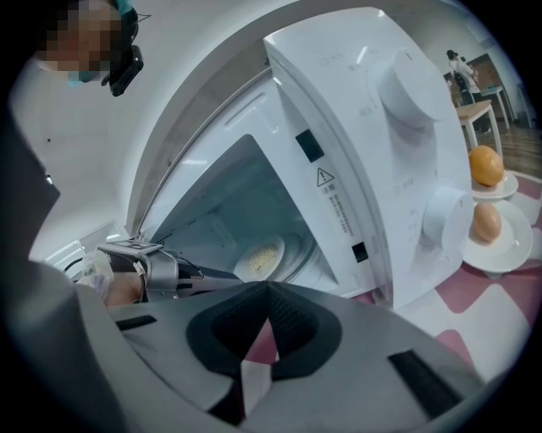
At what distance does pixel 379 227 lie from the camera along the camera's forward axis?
2.53 inches

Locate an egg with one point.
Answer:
[486, 222]

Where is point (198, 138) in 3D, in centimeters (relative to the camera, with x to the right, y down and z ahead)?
(-6.4, -7.2, 9.7)

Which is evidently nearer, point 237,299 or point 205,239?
point 237,299

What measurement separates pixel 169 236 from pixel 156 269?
0.17m

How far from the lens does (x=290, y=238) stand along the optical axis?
286 mm

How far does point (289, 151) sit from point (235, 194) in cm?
32.5

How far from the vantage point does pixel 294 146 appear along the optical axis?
0.277 ft

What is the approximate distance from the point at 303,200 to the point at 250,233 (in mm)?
354

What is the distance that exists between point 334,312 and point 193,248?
345 millimetres

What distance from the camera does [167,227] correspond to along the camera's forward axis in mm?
193

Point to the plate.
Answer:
(261,257)

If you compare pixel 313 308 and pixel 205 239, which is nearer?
pixel 313 308

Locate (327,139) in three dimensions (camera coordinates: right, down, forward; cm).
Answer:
(3.7, -5.0, 7.0)

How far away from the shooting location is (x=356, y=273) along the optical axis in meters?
0.11

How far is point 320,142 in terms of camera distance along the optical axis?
3.03 inches

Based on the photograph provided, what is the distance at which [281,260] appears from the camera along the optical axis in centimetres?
23.7

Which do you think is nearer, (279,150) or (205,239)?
(279,150)

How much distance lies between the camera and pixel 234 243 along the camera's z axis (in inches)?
16.88
